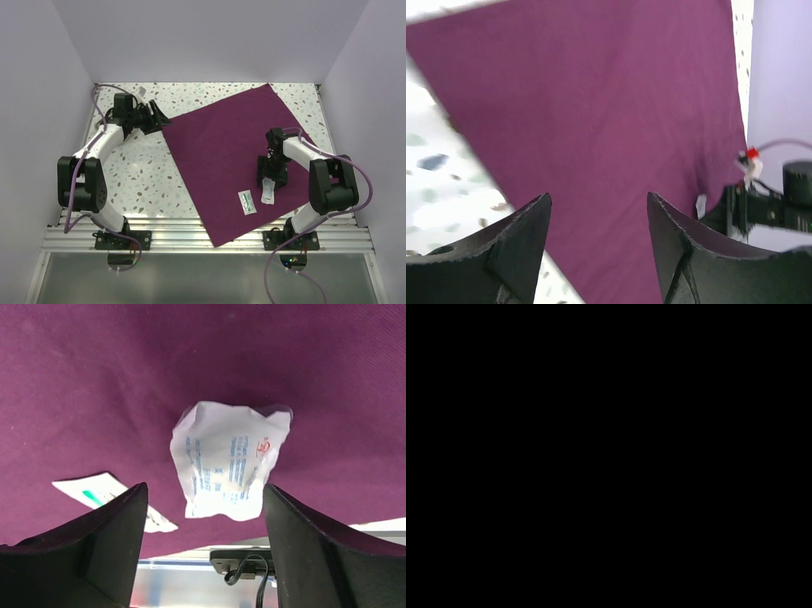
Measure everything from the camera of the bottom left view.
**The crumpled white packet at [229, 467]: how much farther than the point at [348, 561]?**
78 mm

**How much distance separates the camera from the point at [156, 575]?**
408 mm

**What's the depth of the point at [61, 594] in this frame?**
63 mm

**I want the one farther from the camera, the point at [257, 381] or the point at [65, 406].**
the point at [65, 406]

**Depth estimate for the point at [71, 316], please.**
90 mm

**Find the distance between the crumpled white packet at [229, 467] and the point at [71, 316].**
90 mm

